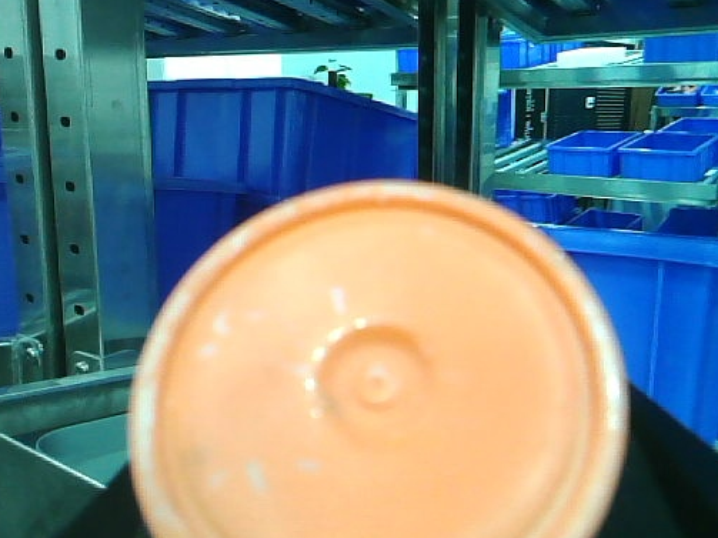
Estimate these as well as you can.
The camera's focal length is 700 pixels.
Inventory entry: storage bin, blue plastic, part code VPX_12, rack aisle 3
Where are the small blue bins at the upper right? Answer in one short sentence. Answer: They are on a metal shelf.
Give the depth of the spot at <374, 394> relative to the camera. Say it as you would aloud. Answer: eight centimetres
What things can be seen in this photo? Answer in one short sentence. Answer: A round orange object, blue plastic bins, metal shelving and a small green plant are in view.
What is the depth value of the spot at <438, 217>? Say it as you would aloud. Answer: nine centimetres
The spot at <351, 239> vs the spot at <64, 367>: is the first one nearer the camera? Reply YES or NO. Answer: YES
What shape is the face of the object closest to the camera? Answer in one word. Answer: Round
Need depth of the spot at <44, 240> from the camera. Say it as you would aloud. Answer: fifty-seven centimetres
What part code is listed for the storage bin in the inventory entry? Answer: VPX_12
